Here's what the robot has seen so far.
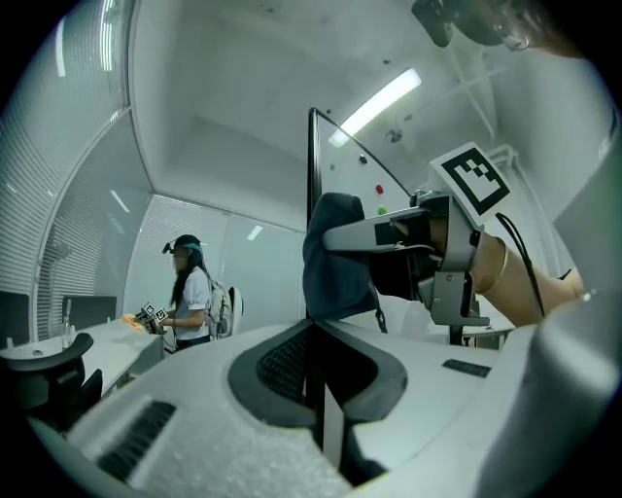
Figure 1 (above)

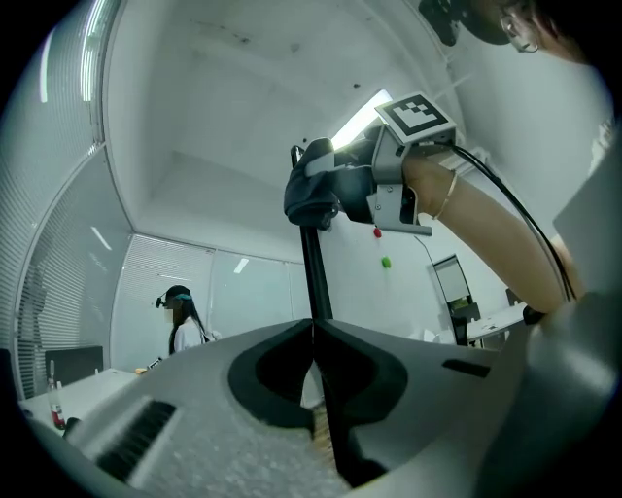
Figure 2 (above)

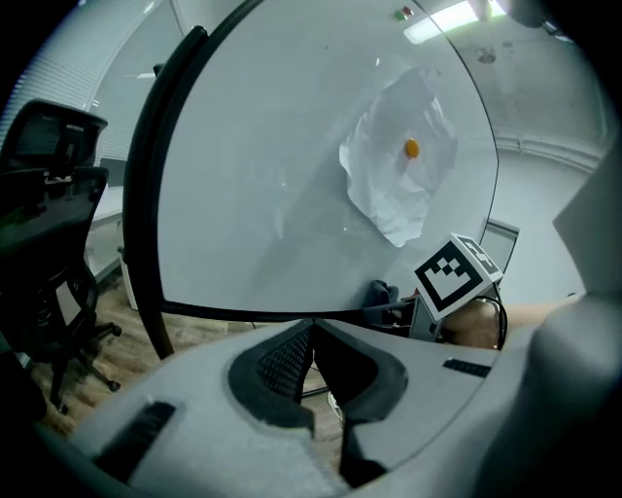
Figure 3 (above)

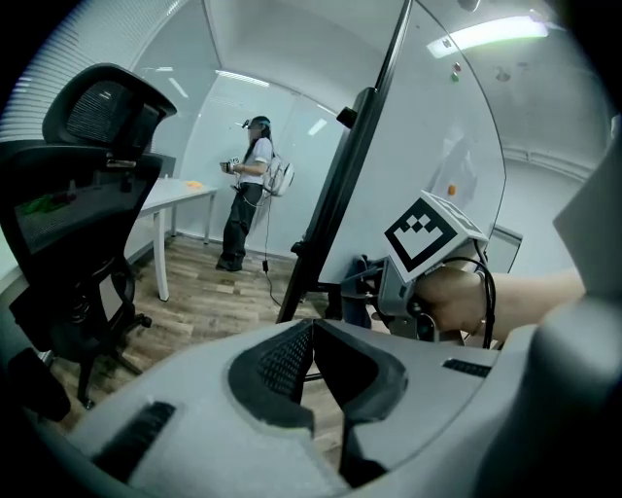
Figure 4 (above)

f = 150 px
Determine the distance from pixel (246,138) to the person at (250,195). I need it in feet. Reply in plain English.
A straight line from pixel (246,138) to the person at (250,195) would be 3.0 ft long.
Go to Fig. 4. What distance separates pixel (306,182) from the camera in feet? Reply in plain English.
The estimated depth of pixel (306,182) from the camera is 6.5 ft.
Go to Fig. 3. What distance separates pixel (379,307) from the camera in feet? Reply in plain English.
The photo places pixel (379,307) at a depth of 0.6 ft.
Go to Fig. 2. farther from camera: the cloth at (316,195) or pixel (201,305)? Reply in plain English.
Looking at the cloth at (316,195) and pixel (201,305), the one further back is pixel (201,305).
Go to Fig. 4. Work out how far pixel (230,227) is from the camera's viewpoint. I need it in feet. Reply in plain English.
The camera's distance to pixel (230,227) comes out to 4.4 ft.
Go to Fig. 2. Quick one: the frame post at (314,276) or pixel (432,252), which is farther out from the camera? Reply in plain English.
Comparing pixel (432,252) with the frame post at (314,276), the object at greater depth is pixel (432,252).
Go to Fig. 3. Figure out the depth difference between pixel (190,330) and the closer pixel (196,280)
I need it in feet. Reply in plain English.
Measured from the camera, pixel (190,330) sits behind pixel (196,280) by 2.1 ft.
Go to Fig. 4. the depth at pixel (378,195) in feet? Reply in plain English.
Measured from the camera, pixel (378,195) is 0.7 ft away.
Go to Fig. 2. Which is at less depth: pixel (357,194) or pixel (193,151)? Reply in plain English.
Between pixel (357,194) and pixel (193,151), the one more in the foreground is pixel (357,194).
